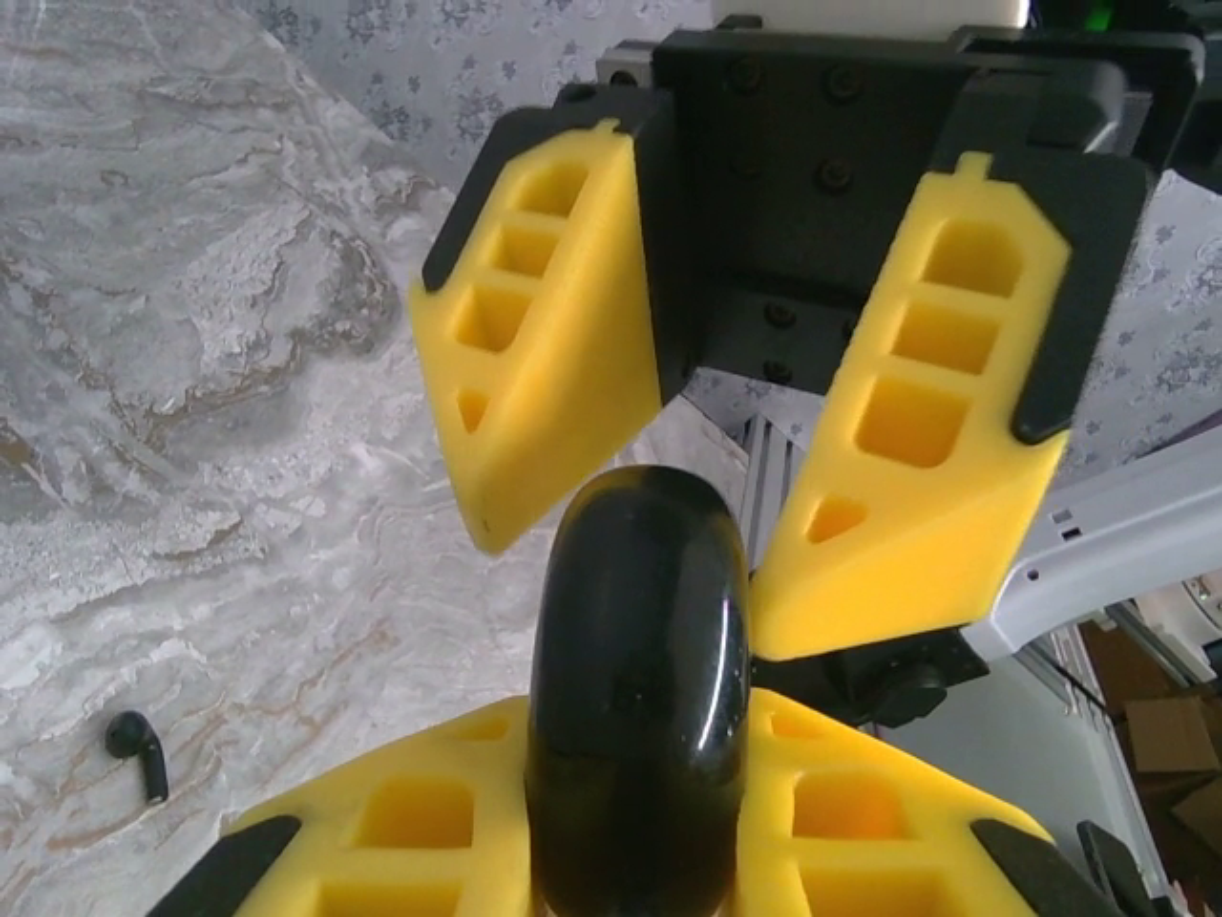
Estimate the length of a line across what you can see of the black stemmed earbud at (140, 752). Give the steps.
True size ≈ 2.9 cm
Edge pixels: (113, 718), (167, 785)
Size in pixels = √((167 − 113)² + (785 − 718)²) = 86 px
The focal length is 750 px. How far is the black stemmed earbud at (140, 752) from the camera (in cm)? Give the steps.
Distance = focal length × true size ÷ size in pixels = 750 × 2.9 ÷ 86 = 25.3 cm
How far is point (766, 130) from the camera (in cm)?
12.7
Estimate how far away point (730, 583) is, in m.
0.07
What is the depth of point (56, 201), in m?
0.36
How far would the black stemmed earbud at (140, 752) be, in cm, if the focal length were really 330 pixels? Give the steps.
Distance = focal length × true size ÷ size in pixels = 330 × 2.9 ÷ 86 = 11.1 cm
